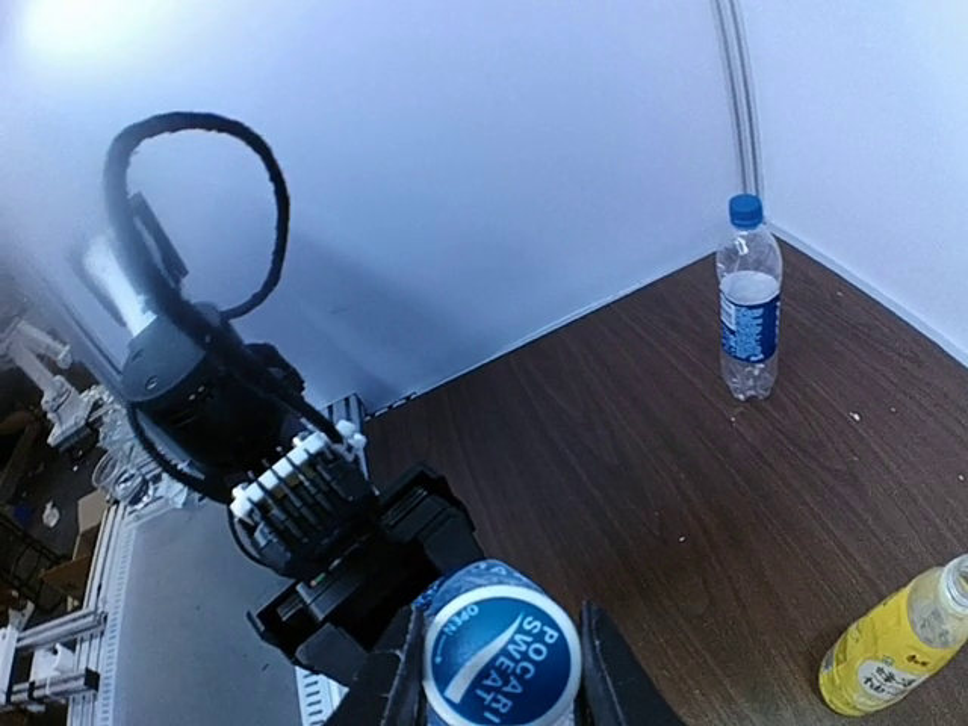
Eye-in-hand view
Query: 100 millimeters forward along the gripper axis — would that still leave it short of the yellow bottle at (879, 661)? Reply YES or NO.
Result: NO
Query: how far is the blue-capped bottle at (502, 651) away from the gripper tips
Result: 1.5 centimeters
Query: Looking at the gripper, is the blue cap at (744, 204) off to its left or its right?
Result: right
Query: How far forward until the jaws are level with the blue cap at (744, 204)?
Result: 34.4 centimeters
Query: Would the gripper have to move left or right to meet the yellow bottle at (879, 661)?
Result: right
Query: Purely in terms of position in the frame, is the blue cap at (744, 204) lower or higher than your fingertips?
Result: higher
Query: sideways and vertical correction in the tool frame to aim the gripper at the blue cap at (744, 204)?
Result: 21.2 centimeters to the right, then 5.3 centimeters up
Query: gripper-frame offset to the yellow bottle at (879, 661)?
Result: 22.4 centimeters to the right, then 15.5 centimeters down, then 5.3 centimeters forward
